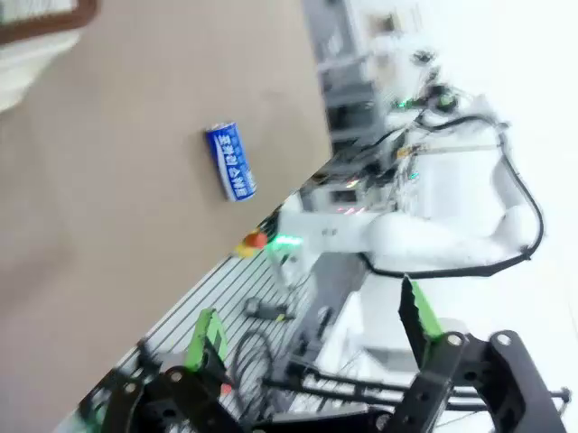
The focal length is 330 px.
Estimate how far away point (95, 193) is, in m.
0.353
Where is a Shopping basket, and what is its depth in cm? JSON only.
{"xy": [32, 54], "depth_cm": 14.6}
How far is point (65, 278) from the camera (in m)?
0.314
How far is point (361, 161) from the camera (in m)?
2.517
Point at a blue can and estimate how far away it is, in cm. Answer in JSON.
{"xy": [232, 161], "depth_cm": 52.6}
